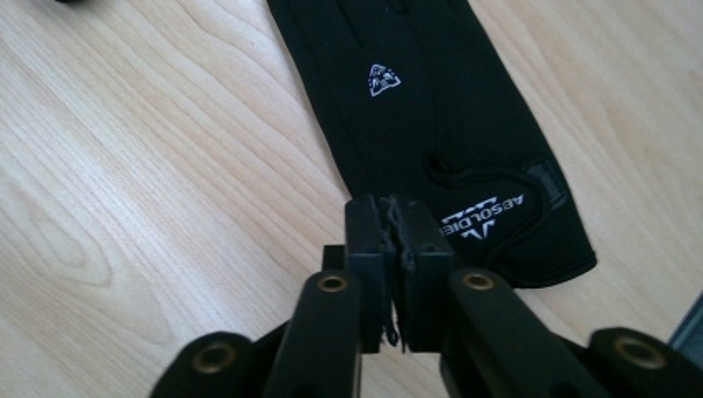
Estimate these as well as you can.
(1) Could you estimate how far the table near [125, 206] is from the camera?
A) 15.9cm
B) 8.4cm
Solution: A) 15.9cm
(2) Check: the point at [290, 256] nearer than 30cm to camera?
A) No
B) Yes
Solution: B) Yes
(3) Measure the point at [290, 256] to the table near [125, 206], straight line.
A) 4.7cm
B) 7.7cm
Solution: B) 7.7cm
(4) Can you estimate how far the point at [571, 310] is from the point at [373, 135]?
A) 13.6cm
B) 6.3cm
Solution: A) 13.6cm
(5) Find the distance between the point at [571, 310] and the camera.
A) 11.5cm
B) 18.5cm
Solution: B) 18.5cm
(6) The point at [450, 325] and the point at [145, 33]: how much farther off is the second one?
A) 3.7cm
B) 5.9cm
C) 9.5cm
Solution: C) 9.5cm
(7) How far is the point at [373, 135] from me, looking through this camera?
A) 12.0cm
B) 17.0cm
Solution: B) 17.0cm
